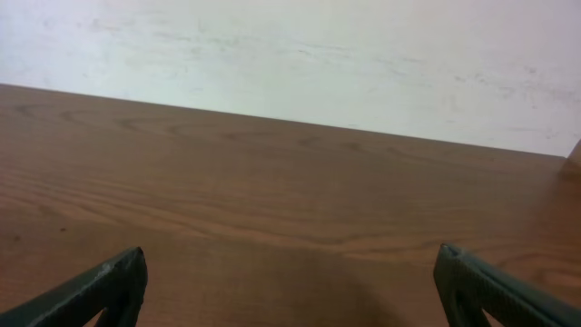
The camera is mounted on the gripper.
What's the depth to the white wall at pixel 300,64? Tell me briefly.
The estimated depth of the white wall at pixel 300,64 from the camera is 54.7 cm.
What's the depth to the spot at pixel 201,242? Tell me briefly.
The estimated depth of the spot at pixel 201,242 from the camera is 31.5 cm.
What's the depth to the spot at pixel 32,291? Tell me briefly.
The estimated depth of the spot at pixel 32,291 from the camera is 25.0 cm.
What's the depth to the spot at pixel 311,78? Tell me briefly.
The estimated depth of the spot at pixel 311,78 from the camera is 55.8 cm.
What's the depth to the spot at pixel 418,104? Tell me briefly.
The estimated depth of the spot at pixel 418,104 from the camera is 56.2 cm.
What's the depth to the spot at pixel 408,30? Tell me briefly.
The estimated depth of the spot at pixel 408,30 from the camera is 50.2 cm.
